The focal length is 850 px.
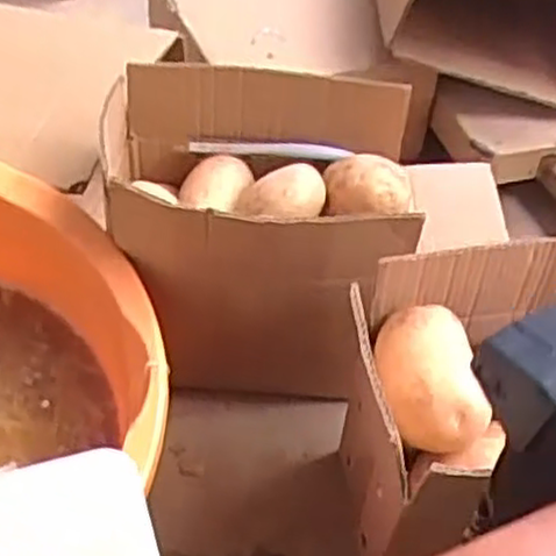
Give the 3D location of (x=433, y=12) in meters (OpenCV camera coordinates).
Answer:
(0.180, -0.306, 1.003)

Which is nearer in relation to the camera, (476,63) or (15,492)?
(15,492)

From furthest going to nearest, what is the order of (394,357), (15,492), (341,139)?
1. (341,139)
2. (394,357)
3. (15,492)

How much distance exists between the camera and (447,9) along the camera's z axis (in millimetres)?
1003

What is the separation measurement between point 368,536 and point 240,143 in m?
0.375

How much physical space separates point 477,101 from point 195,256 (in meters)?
0.470

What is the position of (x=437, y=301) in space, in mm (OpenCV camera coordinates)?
(123, 19, 656)

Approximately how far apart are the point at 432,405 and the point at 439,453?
3.8 centimetres

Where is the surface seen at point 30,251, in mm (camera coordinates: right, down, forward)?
(-215, -22, 746)

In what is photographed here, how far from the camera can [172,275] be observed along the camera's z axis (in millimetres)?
684

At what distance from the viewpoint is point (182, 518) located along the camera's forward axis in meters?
0.775

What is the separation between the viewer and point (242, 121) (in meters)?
0.806

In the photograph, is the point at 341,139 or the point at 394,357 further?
the point at 341,139

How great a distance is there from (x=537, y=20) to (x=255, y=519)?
0.731 metres

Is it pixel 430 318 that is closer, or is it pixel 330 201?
pixel 430 318

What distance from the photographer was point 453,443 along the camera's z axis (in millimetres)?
590

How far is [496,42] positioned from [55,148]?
540mm

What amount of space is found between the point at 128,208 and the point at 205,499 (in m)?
0.289

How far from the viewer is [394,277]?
633 millimetres

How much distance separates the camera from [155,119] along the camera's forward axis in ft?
2.599

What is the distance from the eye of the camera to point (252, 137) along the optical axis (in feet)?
2.662

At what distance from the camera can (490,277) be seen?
2.156ft

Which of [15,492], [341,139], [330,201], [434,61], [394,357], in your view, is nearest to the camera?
[15,492]
